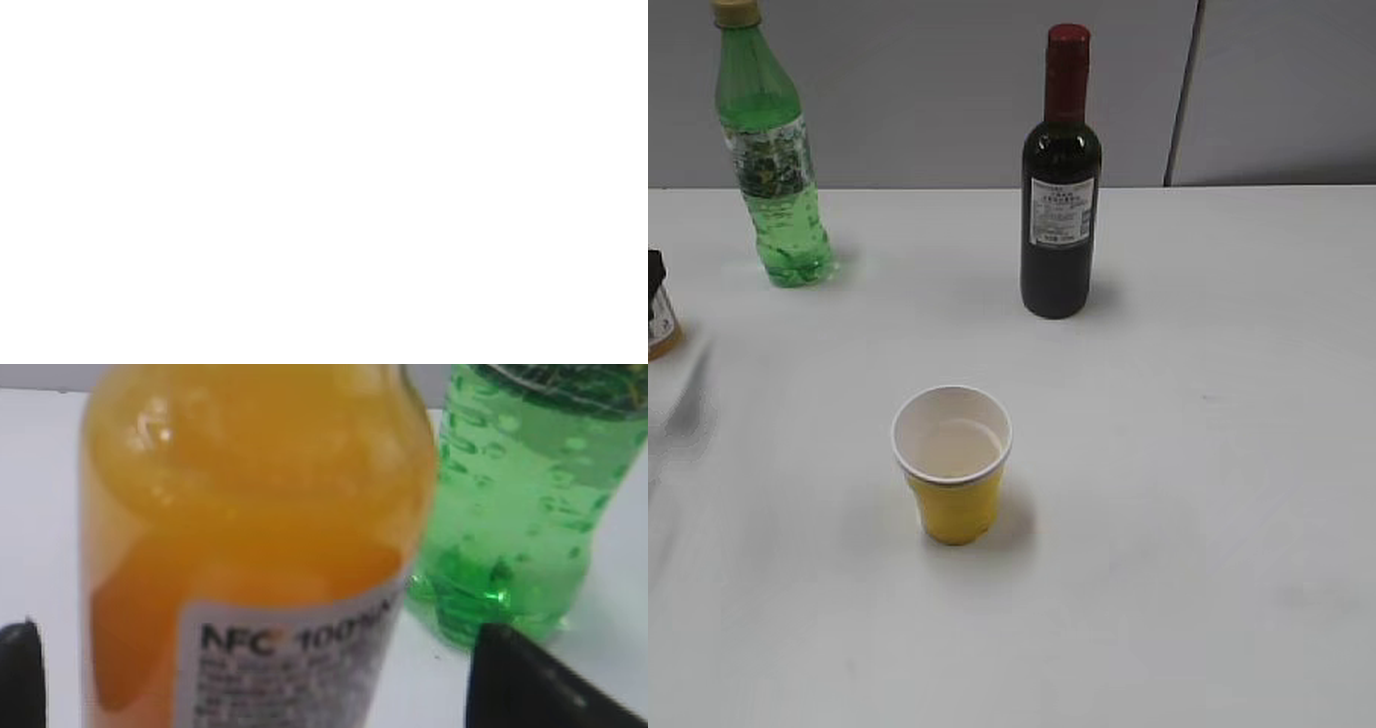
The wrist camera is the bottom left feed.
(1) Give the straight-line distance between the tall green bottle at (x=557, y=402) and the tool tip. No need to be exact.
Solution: I estimate 13 cm.
